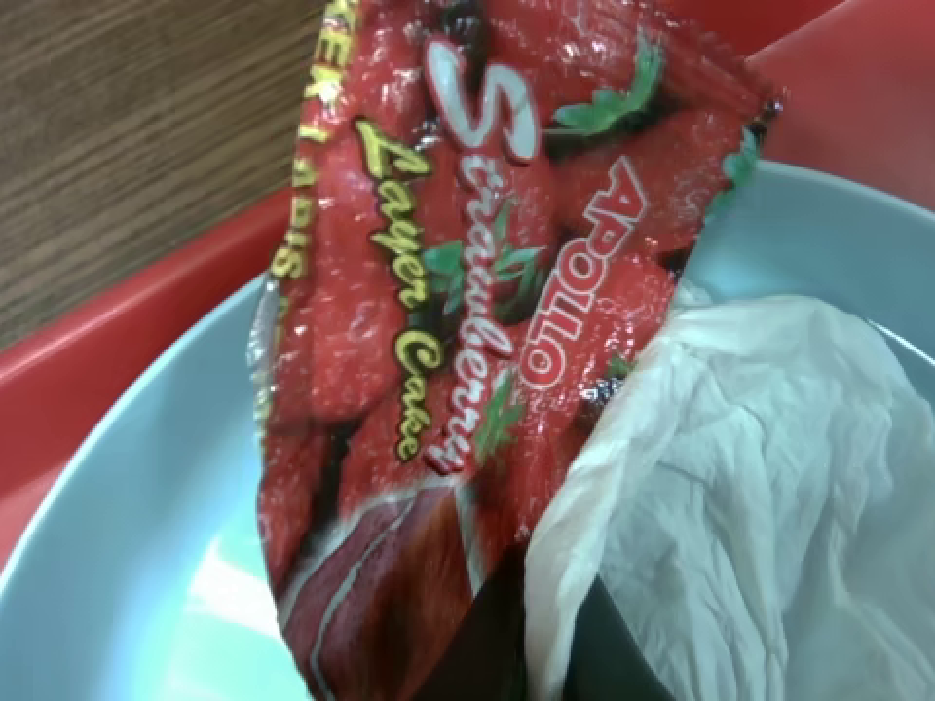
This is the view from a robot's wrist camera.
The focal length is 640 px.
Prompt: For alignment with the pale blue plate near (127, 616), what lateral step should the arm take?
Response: About 0.060 m left.

